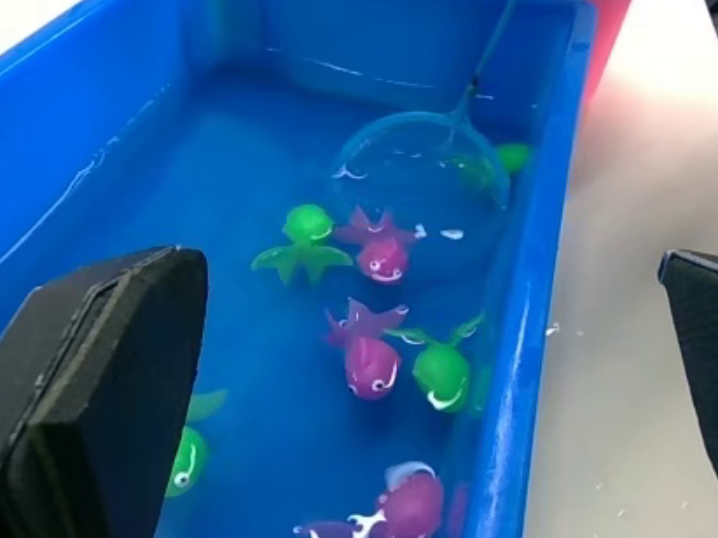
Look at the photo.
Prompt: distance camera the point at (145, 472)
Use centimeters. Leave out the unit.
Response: 7.3

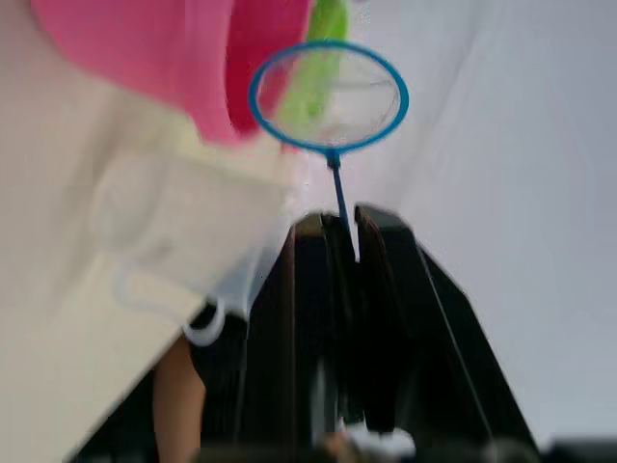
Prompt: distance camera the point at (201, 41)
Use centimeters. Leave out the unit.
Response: 14.2

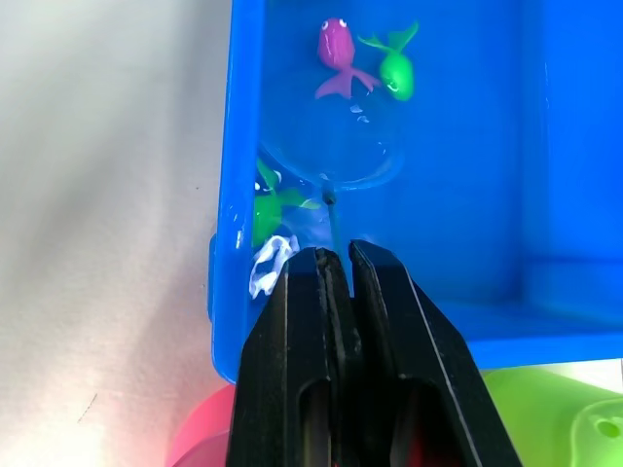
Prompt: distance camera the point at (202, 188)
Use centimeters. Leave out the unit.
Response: 20.9

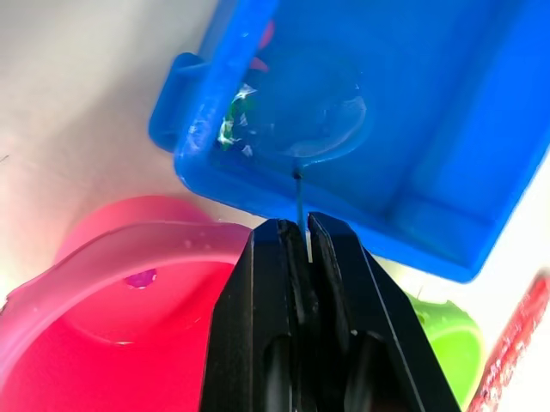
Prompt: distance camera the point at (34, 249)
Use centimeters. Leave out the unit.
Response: 17.3

